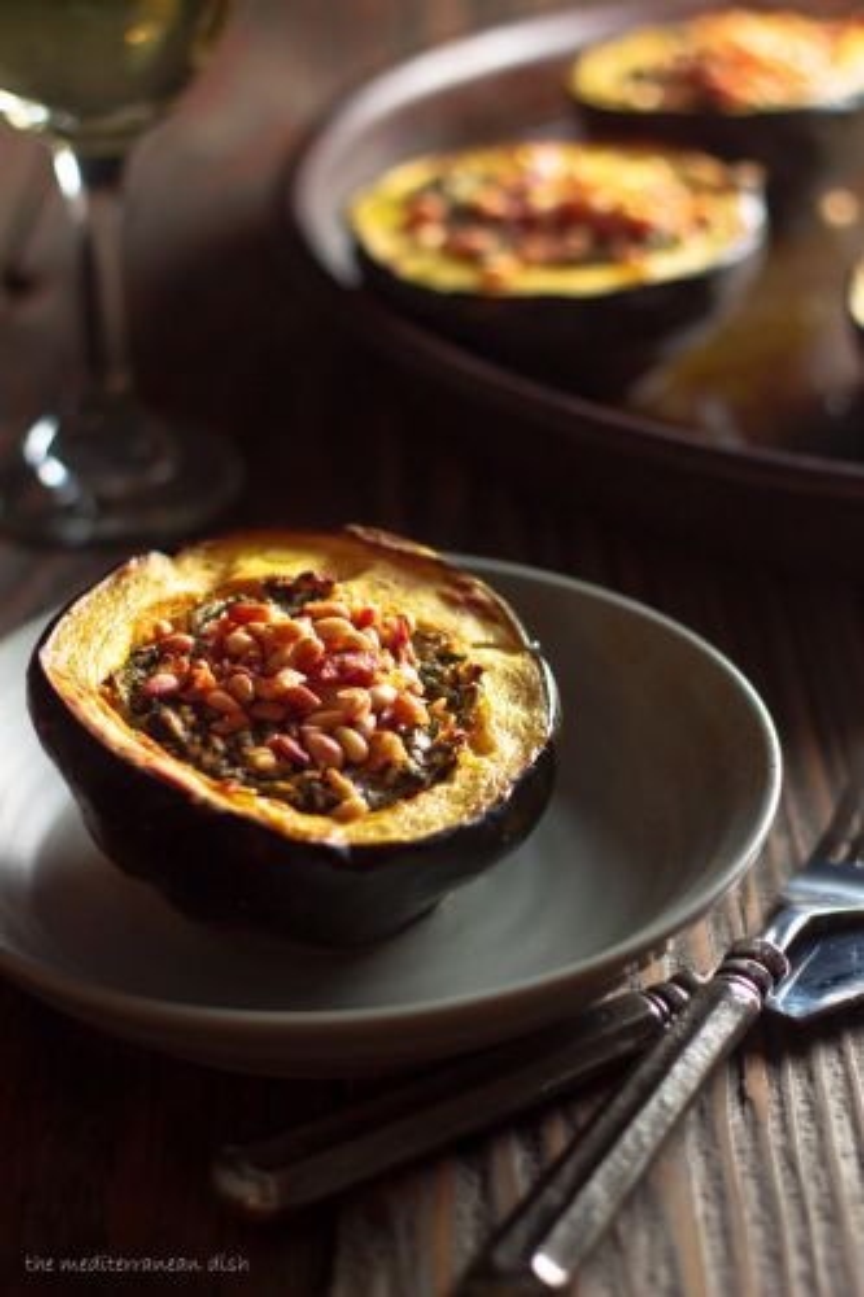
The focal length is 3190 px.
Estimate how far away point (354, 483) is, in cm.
97.3
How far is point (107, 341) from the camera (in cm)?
99.2
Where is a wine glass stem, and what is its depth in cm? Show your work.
Pixel: (99, 265)
Edge pixels: (86, 154), (110, 400)
Size in the image = sqrt((110 - 86)**2 + (400 - 154)**2) = 247 px
Actual size ~ 7.6 cm
Depth = focal length * actual size / size in the image = 3190 * 7.6 / 247 = 98.2 cm
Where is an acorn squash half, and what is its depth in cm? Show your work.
Pixel: (299, 727)
Edge pixels: (29, 696), (548, 758)
Size in the image = sqrt((548 - 29)**2 + (758 - 696)**2) = 523 px
Actual size ~ 11.3 cm
Depth = focal length * actual size / size in the image = 3190 * 11.3 / 523 = 68.9 cm
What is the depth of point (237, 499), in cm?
96.7
